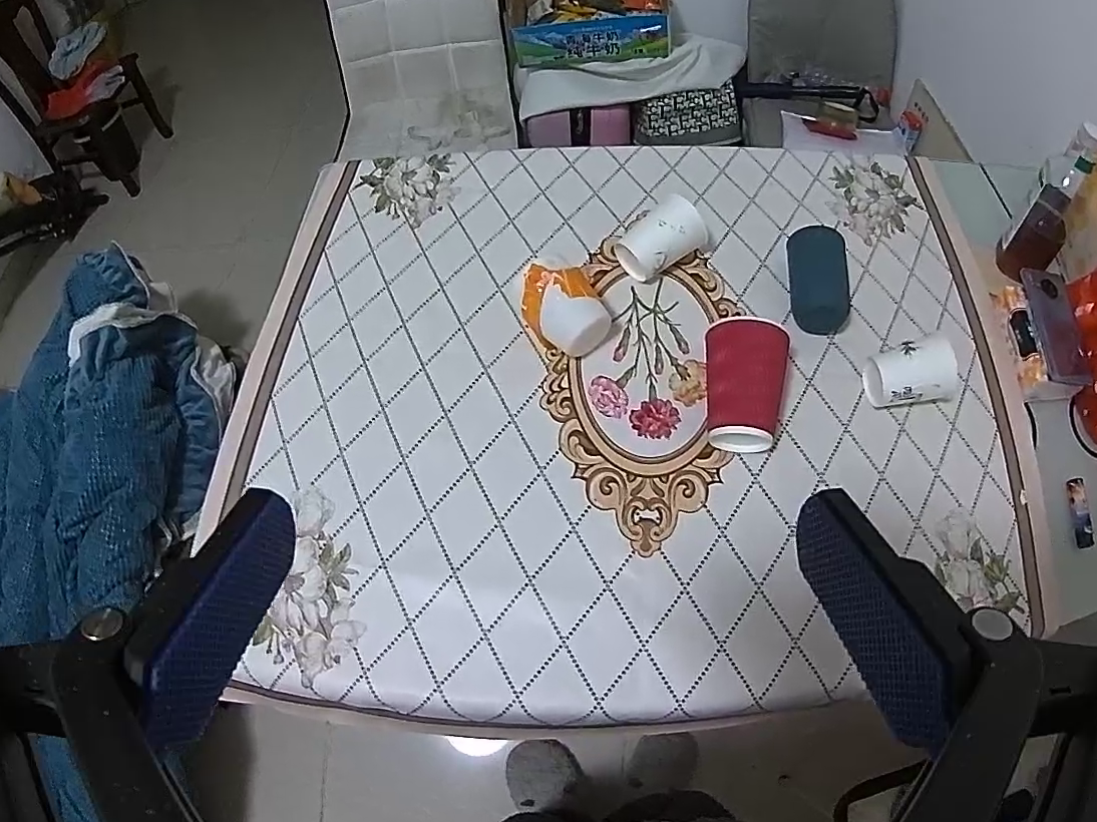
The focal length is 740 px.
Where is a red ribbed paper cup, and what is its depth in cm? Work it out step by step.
Position in the image: (743, 382)
Edge pixels: (748, 316), (748, 453)
Span in the image = 453 - 316 = 137 px
Real span ≈ 14.4 cm
Distance = focal length · real span / span in the image = 740 · 14.4 / 137 = 77.8 cm
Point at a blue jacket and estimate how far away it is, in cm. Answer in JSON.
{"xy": [76, 423], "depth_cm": 116.6}
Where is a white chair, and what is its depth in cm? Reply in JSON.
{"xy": [419, 43], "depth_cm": 158.2}
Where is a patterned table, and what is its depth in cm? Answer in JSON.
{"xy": [437, 533], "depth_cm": 71.4}
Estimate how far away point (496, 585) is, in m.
0.677
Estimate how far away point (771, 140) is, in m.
1.653
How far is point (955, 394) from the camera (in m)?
0.775
